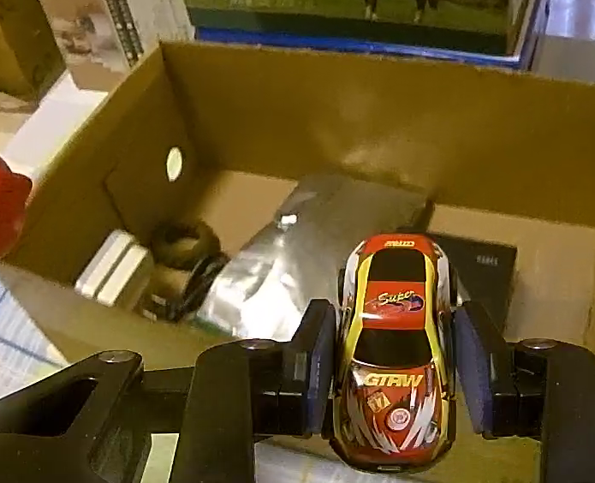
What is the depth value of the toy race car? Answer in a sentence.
That's 0.132m.
